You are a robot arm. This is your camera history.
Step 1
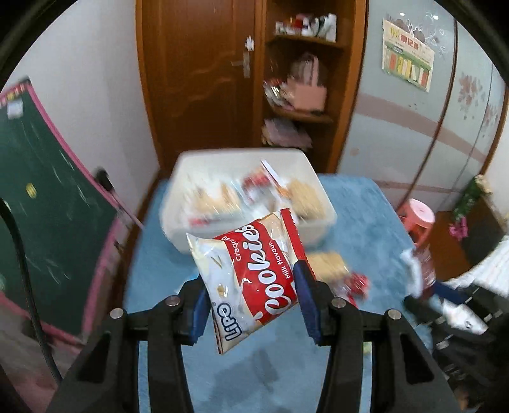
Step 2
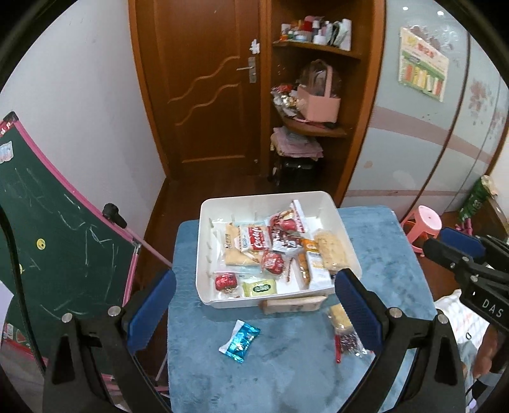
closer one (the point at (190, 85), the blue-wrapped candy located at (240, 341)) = blue-wrapped candy located at (240, 341)
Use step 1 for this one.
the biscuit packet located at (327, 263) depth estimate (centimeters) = 32.1
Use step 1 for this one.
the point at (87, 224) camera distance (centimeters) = 45.4
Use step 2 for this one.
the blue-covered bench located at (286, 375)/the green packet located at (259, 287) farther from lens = green packet
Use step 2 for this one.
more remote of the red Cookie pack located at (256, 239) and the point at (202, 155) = point at (202, 155)
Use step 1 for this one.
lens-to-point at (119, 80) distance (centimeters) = 78.2
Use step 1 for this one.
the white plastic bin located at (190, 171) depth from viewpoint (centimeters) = 49.4
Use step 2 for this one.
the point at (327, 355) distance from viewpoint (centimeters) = 29.9
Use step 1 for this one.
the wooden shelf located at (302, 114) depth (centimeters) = 87.4
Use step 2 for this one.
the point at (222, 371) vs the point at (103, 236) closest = point at (222, 371)
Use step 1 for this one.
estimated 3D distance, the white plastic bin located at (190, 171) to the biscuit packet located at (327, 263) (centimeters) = 39.9
